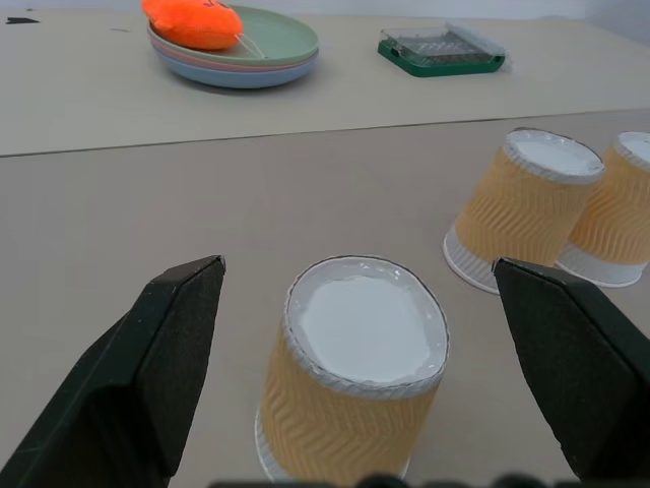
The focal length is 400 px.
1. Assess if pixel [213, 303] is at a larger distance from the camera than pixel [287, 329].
No
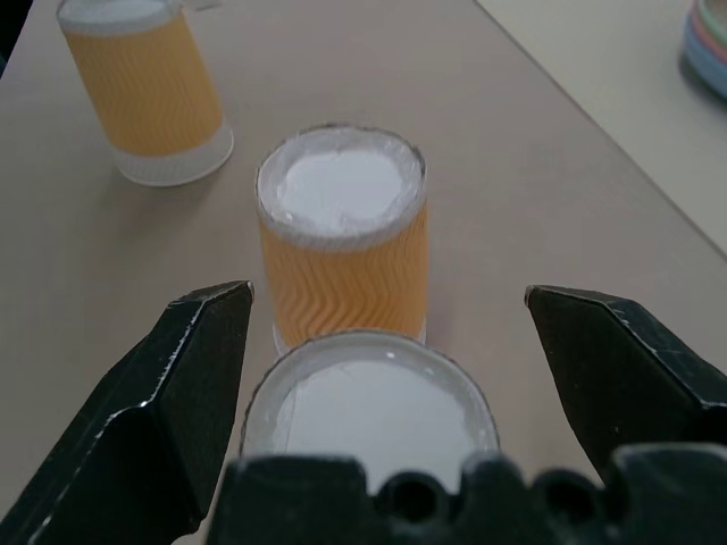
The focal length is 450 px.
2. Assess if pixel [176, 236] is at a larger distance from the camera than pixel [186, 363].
Yes
